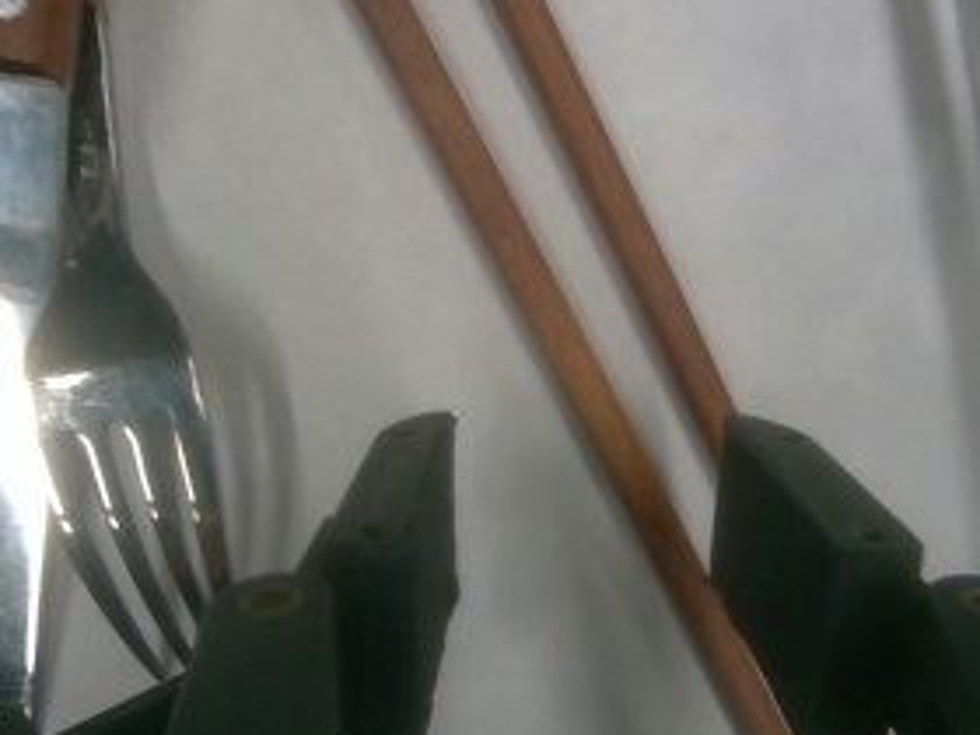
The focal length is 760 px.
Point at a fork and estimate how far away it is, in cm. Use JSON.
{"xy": [117, 400], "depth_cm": 10.5}
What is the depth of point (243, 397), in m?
0.122
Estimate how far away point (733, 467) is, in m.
0.091
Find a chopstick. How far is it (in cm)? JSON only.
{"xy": [537, 292], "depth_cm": 12.3}
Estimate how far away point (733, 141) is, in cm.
12.7
